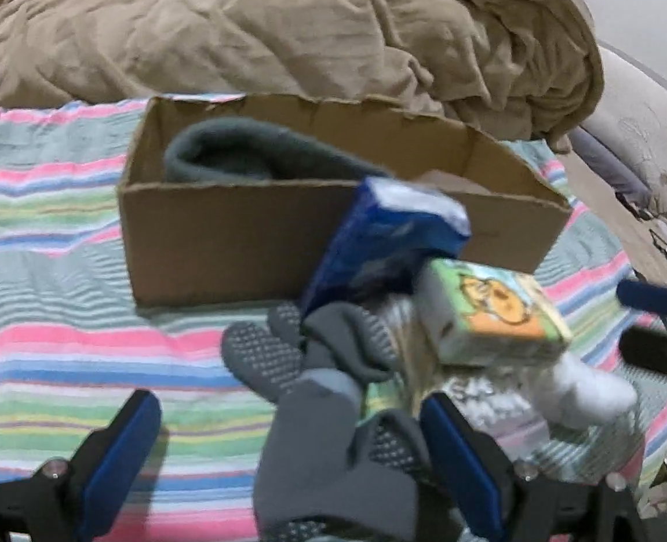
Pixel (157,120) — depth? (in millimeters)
~186 mm.
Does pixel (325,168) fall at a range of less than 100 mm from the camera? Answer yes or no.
No.
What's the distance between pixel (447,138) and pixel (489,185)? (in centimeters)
~5 cm.
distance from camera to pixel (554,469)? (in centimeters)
~15 cm.
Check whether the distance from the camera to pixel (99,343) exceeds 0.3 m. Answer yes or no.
No.
